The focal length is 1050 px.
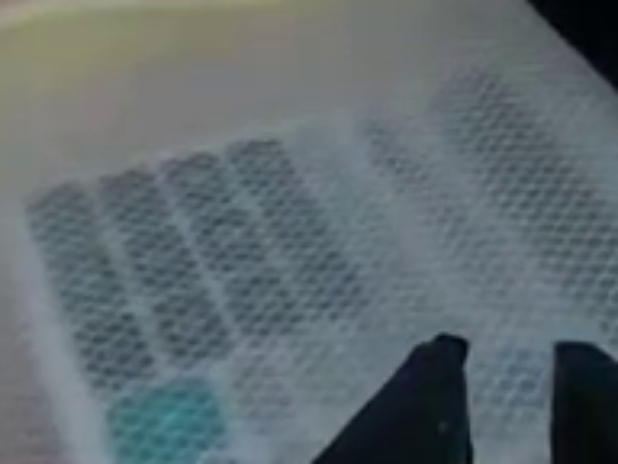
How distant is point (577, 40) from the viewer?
30.3cm

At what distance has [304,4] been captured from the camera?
13.85 inches

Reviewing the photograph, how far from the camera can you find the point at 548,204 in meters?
0.27

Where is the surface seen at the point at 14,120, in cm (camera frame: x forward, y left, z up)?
(34.1, 9.3, 3.5)

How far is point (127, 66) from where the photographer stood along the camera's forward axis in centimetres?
34.7

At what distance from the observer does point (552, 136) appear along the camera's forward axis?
282mm

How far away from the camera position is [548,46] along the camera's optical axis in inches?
12.06

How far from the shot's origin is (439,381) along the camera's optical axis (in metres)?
0.09

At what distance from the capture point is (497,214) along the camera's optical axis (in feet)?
0.89

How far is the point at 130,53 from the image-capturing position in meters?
0.35
